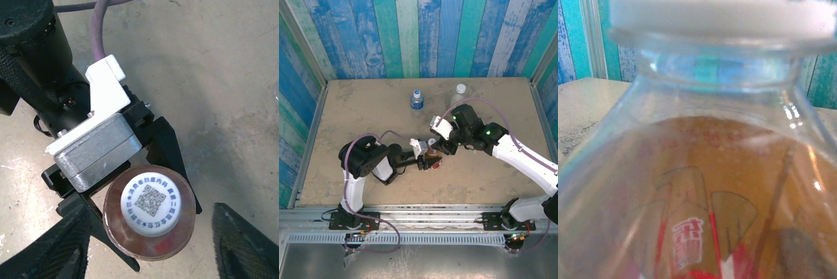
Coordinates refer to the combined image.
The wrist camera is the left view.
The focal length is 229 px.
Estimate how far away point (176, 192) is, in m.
0.109
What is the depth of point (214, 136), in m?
0.322
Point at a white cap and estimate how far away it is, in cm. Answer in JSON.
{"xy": [151, 202], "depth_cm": 10.7}
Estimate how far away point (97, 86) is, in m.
0.126
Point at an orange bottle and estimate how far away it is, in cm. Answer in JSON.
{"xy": [148, 247], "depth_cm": 11.1}
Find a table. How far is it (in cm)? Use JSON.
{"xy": [224, 87], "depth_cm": 34.8}
